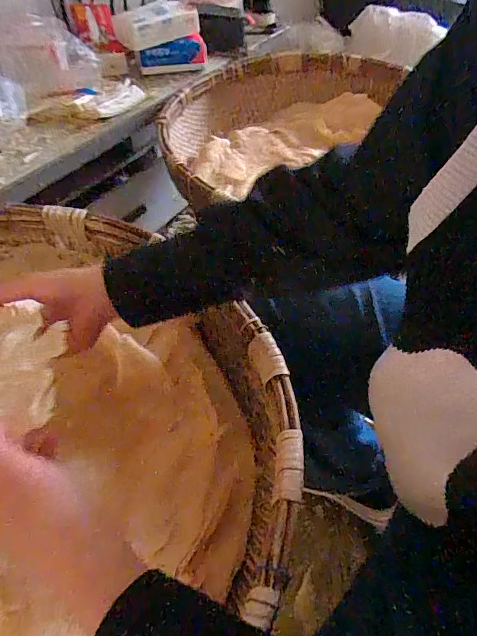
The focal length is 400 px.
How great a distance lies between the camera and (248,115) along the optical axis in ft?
3.19

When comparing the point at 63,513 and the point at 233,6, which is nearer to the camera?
the point at 63,513

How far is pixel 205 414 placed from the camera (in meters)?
0.48

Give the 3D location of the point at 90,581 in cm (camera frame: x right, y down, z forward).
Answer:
(-13.4, 24.5, 38.6)

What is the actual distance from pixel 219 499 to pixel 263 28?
117.2 centimetres

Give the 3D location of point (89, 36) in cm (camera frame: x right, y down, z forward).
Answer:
(-30.8, -59.4, 89.4)

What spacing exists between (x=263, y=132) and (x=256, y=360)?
0.68 meters

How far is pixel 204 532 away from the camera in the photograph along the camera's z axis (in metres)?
0.41

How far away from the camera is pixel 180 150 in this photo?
3.035 feet

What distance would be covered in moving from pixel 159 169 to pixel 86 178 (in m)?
0.16

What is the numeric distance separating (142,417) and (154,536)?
128mm

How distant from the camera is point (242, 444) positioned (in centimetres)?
46.0

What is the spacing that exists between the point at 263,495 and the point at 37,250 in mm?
459

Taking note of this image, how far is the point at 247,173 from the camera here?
2.904 feet

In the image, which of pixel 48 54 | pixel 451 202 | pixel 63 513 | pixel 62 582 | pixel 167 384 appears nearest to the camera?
pixel 451 202

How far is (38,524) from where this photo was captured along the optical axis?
42.7 centimetres

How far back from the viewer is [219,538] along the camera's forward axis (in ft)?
1.32

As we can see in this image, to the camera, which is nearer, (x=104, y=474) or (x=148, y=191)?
(x=104, y=474)

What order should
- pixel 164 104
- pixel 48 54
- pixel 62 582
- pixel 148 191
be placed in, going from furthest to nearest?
pixel 148 191, pixel 164 104, pixel 48 54, pixel 62 582

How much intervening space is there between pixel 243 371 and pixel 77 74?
68.7cm

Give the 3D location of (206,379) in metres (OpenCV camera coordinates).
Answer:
(-0.035, 0.077, 0.498)

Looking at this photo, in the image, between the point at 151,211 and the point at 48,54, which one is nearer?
the point at 48,54

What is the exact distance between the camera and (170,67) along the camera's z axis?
90.8cm
